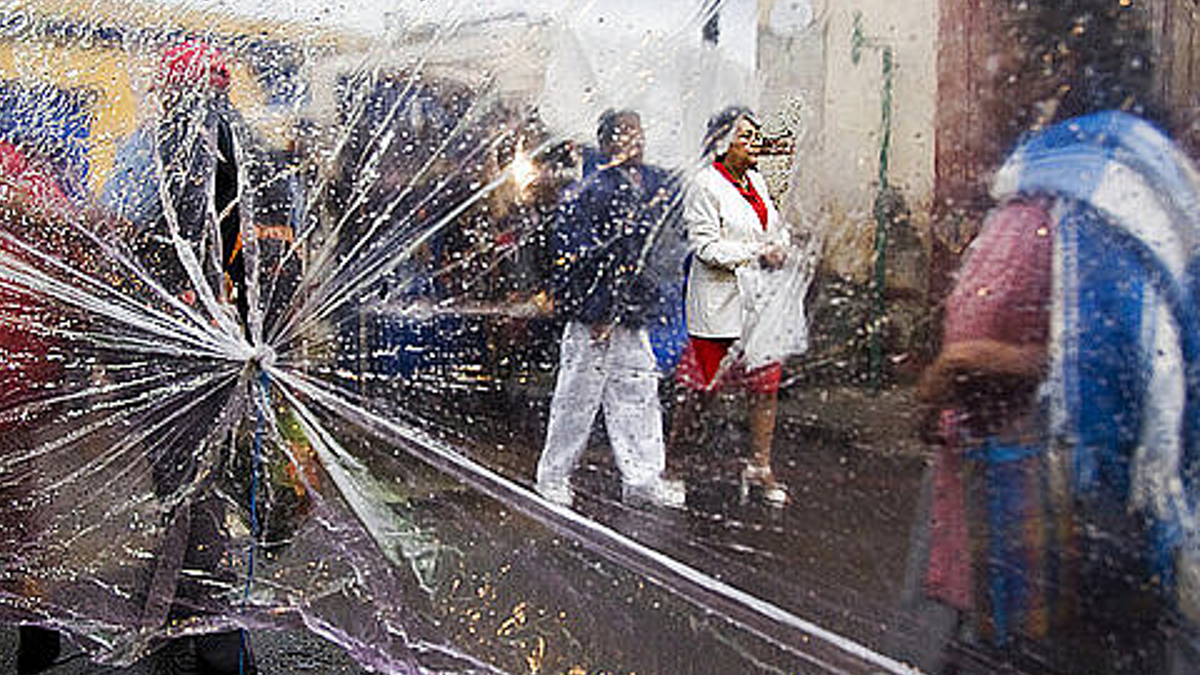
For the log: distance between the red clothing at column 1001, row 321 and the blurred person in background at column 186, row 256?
6.0 ft
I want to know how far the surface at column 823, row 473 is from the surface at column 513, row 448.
2.1 ft
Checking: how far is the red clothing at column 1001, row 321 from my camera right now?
9.1 ft
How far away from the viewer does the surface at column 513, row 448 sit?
10.8 ft
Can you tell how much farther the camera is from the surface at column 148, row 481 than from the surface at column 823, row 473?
2.9 ft
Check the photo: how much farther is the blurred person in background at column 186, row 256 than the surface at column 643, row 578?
1.9 ft
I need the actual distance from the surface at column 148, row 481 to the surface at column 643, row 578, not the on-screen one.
4.2 ft
